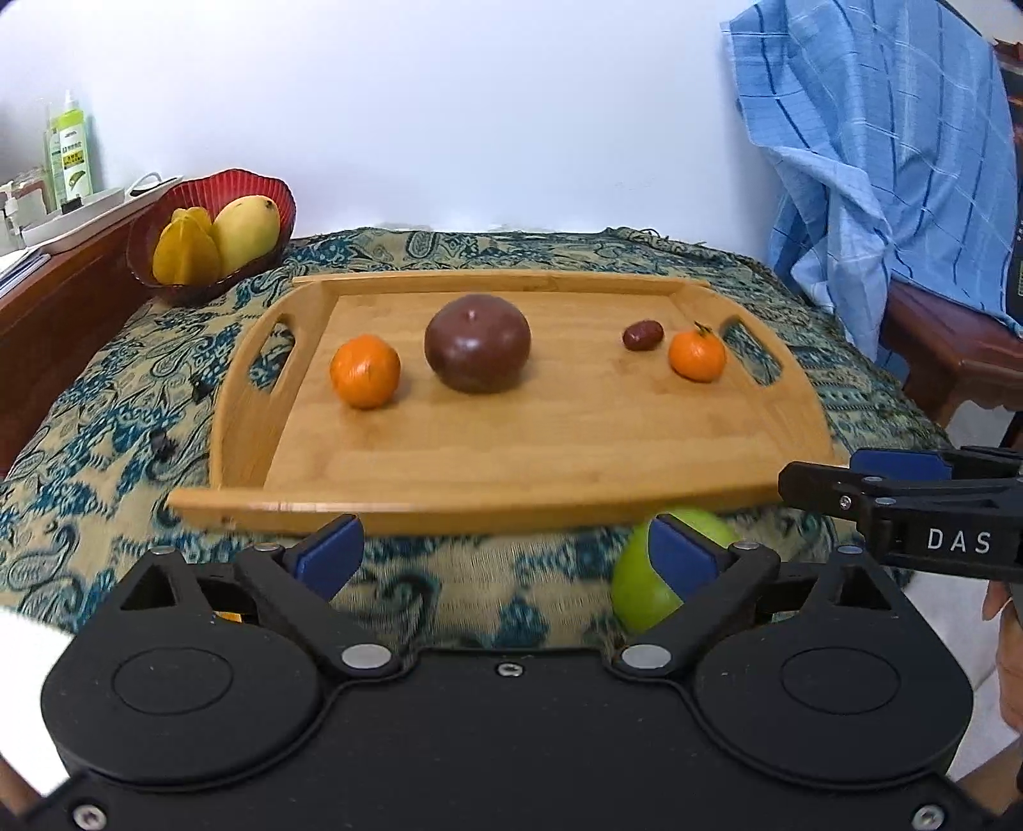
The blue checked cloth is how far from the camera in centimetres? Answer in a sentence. The camera sees the blue checked cloth at a depth of 52.1 cm.
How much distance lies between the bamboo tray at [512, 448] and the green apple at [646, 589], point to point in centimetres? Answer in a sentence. The straight-line distance between the bamboo tray and the green apple is 11.2 cm.
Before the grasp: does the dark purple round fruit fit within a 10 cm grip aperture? yes
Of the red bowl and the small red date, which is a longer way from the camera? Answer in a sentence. Looking at the red bowl and the small red date, the one further back is the red bowl.
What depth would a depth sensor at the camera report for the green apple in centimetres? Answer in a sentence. Along the camera's viewing axis, the green apple is 16.4 cm out.
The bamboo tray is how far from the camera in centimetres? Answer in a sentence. From the viewpoint of this photo, the bamboo tray is 25.4 cm away.
